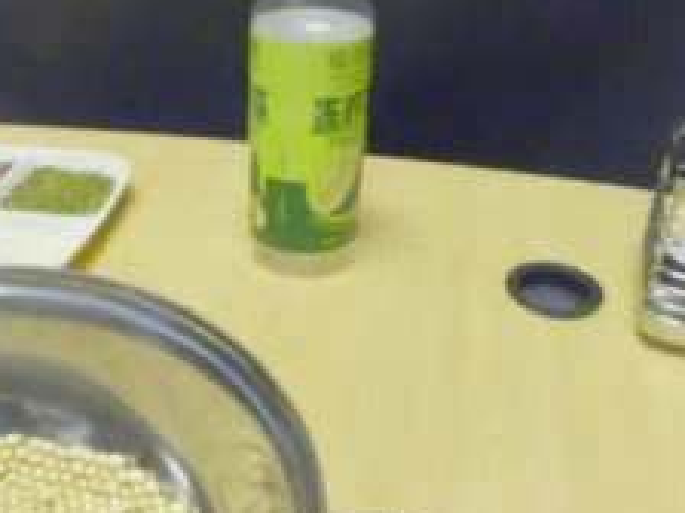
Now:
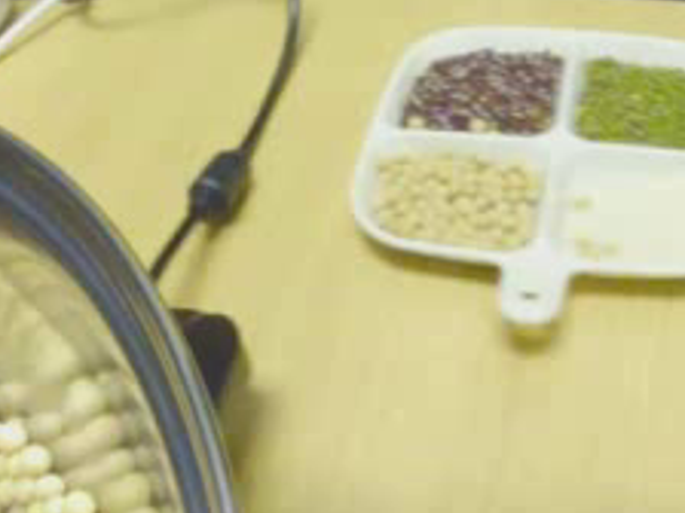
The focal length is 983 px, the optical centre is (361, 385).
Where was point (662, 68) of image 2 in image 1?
[82, 170]
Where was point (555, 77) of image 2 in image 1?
[2, 175]
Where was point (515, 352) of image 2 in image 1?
out of view
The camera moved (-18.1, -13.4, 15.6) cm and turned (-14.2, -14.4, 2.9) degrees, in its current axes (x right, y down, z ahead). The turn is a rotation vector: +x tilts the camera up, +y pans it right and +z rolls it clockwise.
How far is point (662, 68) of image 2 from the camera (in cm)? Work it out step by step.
Same point in image 1: (82, 170)
Lens distortion: too large to triangulate
Estimated depth ~ 41.5 cm
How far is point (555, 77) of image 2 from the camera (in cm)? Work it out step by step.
Same point in image 1: (2, 175)
Lens distortion: too large to triangulate
Estimated depth ~ 41.6 cm
